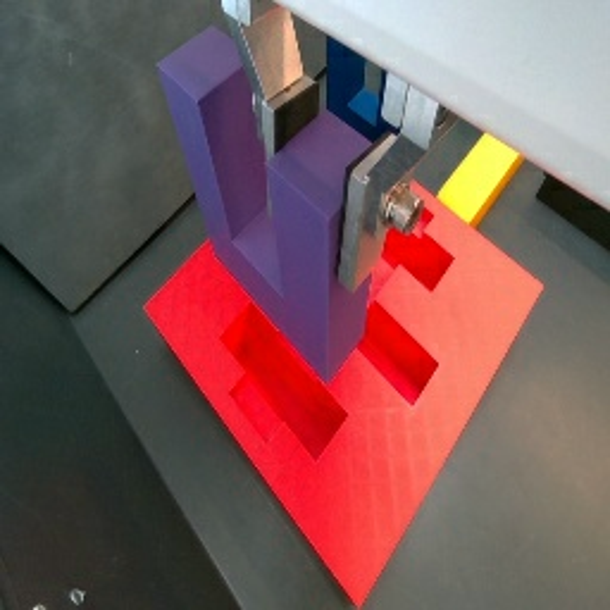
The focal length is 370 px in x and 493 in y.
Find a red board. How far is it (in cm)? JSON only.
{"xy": [353, 458], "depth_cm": 25.4}
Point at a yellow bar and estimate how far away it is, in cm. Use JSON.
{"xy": [489, 165], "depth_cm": 36.4}
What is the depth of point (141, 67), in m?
0.37
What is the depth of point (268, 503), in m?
0.30
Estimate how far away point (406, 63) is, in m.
0.07
